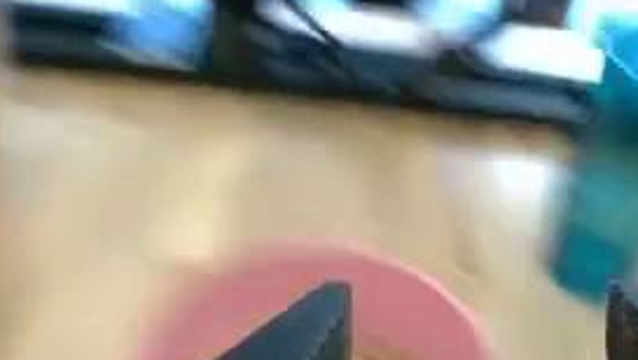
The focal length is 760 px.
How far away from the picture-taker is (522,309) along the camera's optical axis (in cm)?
44.2

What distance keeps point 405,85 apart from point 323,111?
0.221 ft

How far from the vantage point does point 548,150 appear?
57.8cm

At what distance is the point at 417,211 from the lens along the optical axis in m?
0.504

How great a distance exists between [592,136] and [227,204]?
22.9cm

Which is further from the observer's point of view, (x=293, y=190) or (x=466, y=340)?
(x=293, y=190)

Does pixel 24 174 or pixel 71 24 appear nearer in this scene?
pixel 24 174

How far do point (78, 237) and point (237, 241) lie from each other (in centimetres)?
9.1

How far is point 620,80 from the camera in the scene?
398mm

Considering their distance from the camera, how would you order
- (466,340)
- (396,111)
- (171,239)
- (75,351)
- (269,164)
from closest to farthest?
(466,340) → (75,351) → (171,239) → (269,164) → (396,111)

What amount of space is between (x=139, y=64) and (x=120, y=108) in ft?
0.143

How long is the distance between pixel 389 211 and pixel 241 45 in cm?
18.2

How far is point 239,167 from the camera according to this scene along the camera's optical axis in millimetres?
524

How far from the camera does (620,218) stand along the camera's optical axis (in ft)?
1.390

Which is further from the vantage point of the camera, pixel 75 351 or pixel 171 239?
pixel 171 239

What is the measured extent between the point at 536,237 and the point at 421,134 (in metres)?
0.129

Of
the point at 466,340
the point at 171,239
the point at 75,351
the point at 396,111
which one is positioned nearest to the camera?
the point at 466,340

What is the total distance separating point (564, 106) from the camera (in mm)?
604

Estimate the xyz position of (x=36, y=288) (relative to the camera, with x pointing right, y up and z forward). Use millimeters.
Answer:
(-150, -58, 425)

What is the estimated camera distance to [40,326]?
0.405 m

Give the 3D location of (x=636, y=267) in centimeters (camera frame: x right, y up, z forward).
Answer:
(19.6, -5.4, 44.6)

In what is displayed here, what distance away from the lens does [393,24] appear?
677 mm

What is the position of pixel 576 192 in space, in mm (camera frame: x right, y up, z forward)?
(154, -8, 439)
